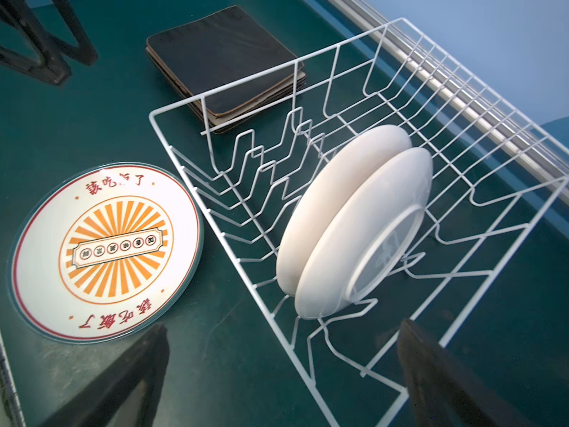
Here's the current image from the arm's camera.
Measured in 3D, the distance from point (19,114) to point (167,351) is 48.5 cm.
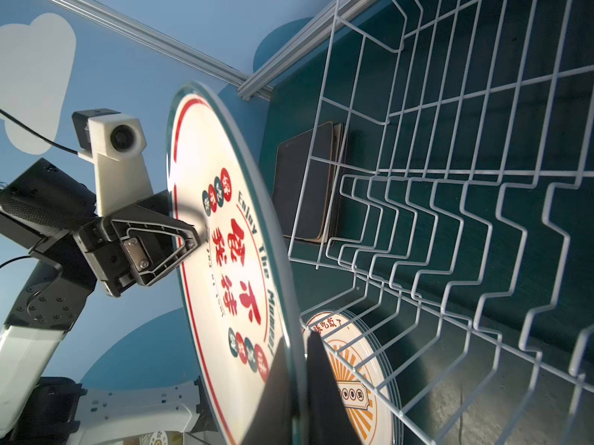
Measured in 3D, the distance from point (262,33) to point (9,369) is 71.0 cm.
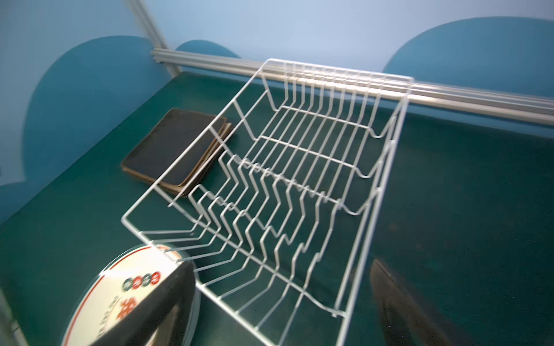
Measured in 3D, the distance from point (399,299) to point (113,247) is 52.4 cm.
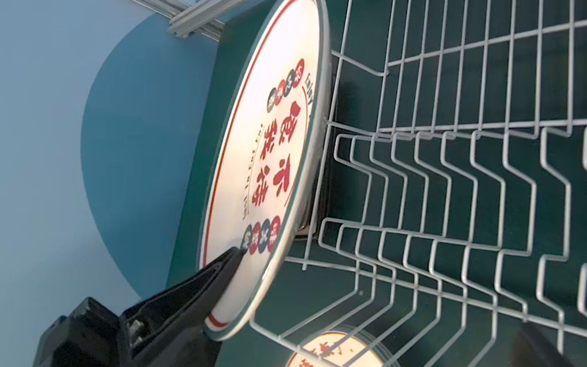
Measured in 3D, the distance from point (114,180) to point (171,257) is 19.8 cm.
